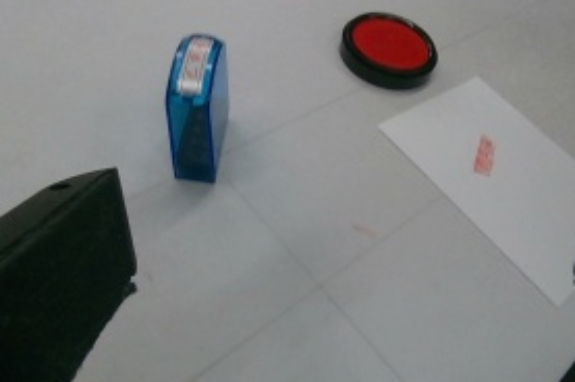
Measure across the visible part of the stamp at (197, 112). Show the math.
Physical size ≈ 7.0 cm
Endpoints: (197, 34), (197, 181)
Size in pixels = 181 − 34 = 147 px
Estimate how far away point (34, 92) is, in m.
0.24
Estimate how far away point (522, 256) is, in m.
0.25
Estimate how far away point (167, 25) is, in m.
0.29
